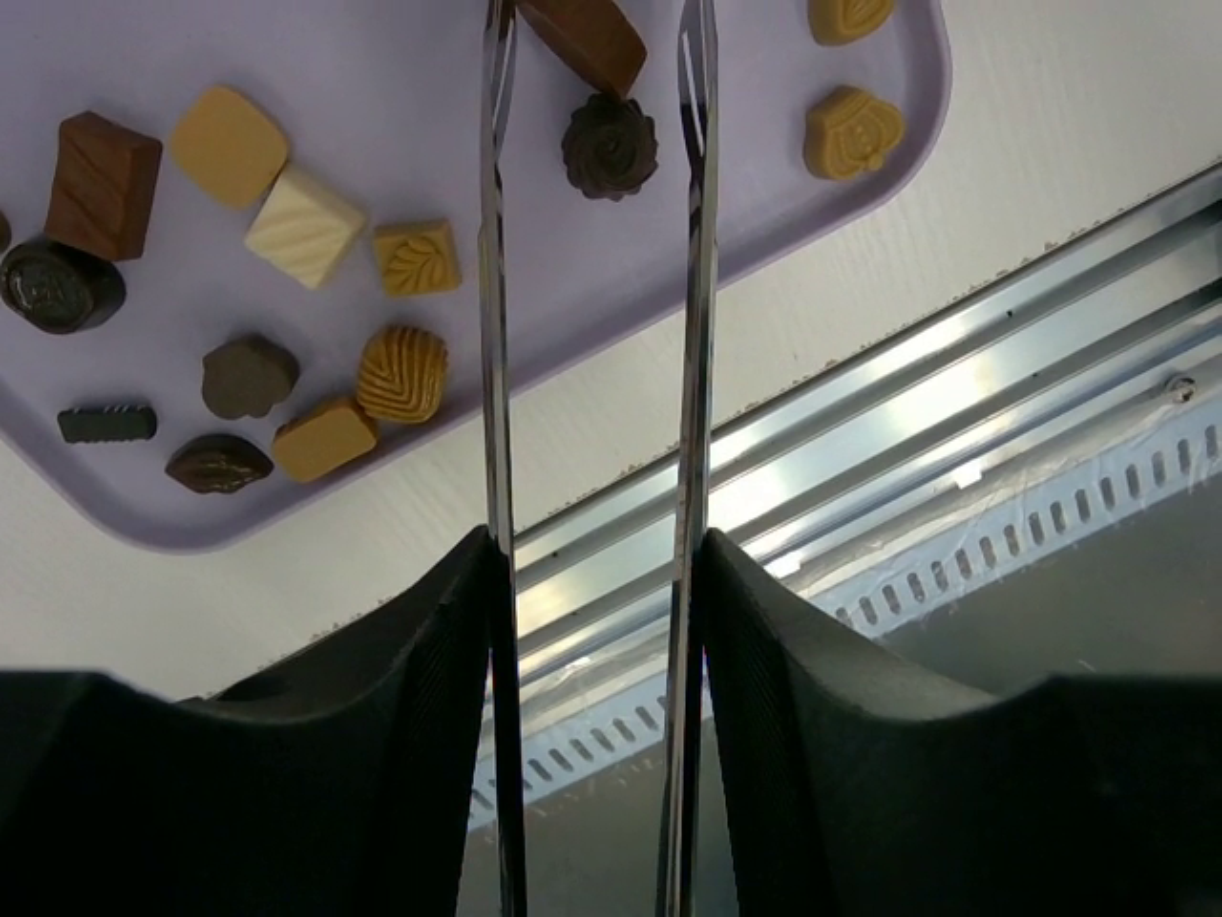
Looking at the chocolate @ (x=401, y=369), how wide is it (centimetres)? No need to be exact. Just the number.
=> 3
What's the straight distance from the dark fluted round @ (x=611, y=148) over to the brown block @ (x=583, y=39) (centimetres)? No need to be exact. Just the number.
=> 3
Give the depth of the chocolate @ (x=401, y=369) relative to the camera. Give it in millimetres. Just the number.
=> 233
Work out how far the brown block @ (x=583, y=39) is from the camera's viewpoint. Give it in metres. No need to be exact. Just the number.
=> 0.19
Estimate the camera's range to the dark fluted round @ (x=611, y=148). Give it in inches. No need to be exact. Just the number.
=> 8
